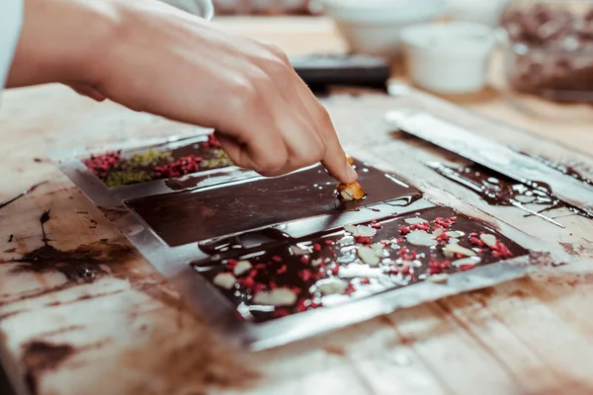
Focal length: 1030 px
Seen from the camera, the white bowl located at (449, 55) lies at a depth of 975 millimeters.
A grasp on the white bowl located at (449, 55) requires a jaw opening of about 82 millimeters.
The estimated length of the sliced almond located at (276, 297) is 23 millimeters.
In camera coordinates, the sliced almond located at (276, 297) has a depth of 564 millimeters.
